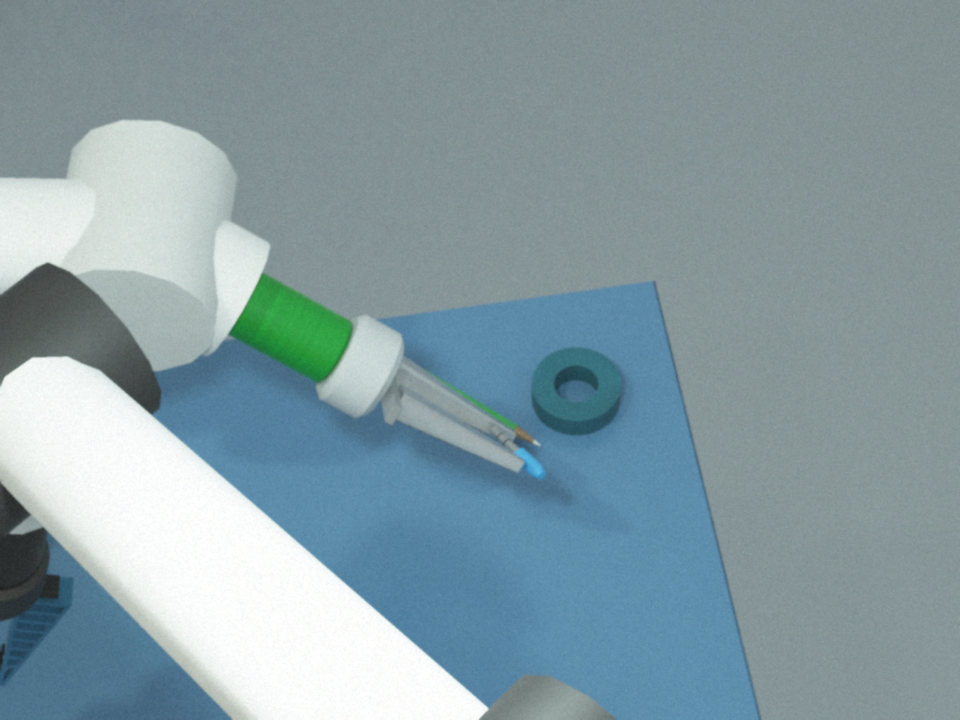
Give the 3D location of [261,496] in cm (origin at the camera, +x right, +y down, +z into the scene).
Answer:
(-15.5, 9.7, 178.5)

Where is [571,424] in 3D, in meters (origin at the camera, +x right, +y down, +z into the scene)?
(0.065, 0.046, 1.796)

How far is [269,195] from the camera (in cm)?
309.3

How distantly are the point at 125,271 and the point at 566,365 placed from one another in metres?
0.42

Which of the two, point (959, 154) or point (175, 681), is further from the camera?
point (959, 154)

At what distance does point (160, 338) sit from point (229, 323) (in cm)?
4.4

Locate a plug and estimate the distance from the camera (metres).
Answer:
(528, 460), 1.648 metres

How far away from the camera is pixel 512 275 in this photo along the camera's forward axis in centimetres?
301.4

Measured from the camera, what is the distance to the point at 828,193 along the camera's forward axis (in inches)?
121.05

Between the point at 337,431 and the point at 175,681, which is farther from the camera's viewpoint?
the point at 337,431

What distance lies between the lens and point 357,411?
5.301 ft

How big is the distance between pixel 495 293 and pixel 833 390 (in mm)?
418

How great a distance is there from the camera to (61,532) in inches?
47.66

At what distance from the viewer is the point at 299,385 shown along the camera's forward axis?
1838mm

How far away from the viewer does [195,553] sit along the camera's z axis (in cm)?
112.0

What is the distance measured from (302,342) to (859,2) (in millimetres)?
1820

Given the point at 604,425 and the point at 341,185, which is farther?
the point at 341,185

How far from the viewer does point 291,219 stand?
3071 millimetres
